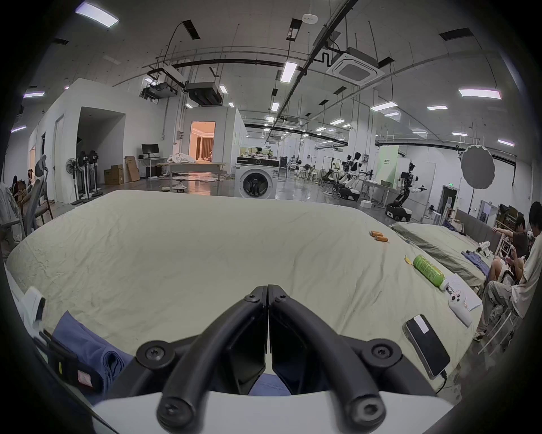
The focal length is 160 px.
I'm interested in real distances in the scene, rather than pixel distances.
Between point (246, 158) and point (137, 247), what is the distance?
1.880 m

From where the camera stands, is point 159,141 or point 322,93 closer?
point 159,141

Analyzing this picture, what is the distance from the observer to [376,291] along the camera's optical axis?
327 mm

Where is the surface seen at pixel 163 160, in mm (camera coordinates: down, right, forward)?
(-2289, -4343, 5285)

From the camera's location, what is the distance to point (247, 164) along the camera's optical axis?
206.2cm

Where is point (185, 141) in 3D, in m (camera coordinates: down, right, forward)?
(-3.326, -3.788, 5.910)

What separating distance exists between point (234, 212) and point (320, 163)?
315.75 inches

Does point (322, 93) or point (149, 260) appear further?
point (322, 93)

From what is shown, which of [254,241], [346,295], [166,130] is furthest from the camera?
[166,130]

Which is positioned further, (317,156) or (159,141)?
(317,156)

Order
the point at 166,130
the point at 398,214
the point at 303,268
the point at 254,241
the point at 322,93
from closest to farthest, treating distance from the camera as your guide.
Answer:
the point at 303,268
the point at 254,241
the point at 398,214
the point at 166,130
the point at 322,93

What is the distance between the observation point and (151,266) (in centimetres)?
32.4

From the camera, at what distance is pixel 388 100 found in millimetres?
5055

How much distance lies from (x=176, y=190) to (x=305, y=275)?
3.373 metres

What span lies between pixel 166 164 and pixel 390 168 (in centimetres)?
577.6

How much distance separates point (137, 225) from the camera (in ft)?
1.635

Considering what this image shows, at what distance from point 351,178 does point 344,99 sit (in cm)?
387.1

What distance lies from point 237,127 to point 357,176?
5552 millimetres

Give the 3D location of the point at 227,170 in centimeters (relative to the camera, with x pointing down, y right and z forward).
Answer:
(-202.7, -188.1, 664.6)

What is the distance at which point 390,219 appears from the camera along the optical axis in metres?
3.261

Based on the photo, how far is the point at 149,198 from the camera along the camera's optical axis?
31.86 inches

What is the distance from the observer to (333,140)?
7.381m

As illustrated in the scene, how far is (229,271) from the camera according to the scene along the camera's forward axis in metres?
0.372
